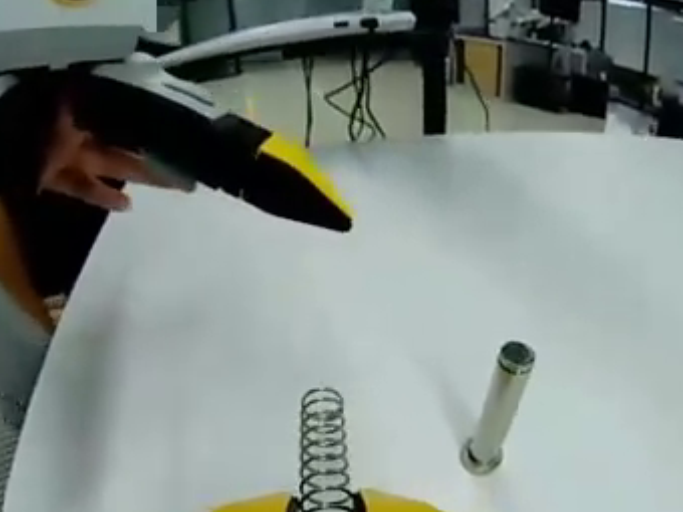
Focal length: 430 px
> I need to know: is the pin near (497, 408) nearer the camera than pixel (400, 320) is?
Yes
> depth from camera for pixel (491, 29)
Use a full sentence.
The estimated depth of pixel (491, 29) from the camera is 488 centimeters.
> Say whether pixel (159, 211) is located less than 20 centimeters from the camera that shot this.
No
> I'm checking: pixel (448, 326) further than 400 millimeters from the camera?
No
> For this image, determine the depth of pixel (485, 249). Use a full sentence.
The distance between the lens and pixel (485, 249) is 29 centimeters.
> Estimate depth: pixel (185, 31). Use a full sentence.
The distance between the lens and pixel (185, 31) is 467 centimeters.
